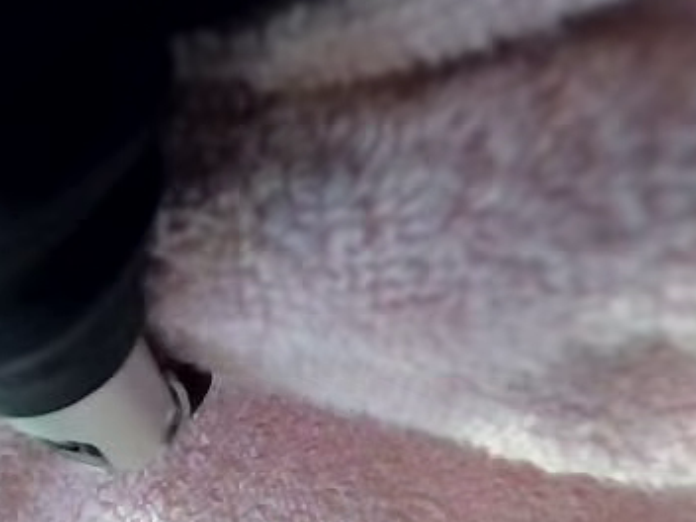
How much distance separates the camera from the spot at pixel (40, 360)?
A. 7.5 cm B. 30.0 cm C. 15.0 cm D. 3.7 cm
A. 7.5 cm
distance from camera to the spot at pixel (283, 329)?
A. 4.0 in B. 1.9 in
A. 4.0 in
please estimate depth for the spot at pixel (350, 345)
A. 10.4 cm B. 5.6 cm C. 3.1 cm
A. 10.4 cm
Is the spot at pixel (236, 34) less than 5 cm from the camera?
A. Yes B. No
B. No
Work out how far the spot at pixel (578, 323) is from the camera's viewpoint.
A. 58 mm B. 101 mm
B. 101 mm
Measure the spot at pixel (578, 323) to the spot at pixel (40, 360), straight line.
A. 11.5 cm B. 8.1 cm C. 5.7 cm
B. 8.1 cm
